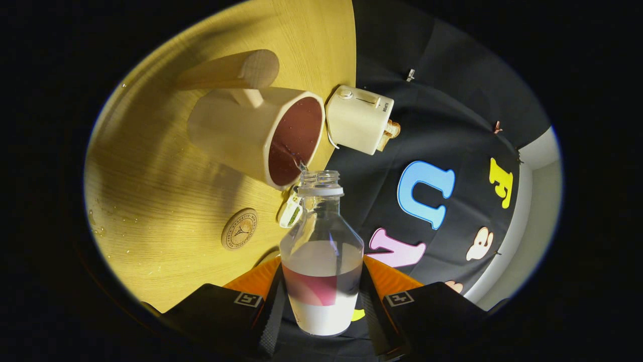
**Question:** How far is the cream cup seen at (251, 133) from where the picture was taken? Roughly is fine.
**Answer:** 8 cm

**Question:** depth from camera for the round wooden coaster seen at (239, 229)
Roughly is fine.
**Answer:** 22 cm

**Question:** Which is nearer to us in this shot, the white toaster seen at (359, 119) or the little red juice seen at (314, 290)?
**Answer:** the little red juice

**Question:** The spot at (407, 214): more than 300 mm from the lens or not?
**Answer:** yes

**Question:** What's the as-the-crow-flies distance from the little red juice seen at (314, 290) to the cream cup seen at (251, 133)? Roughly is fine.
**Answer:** 12 cm

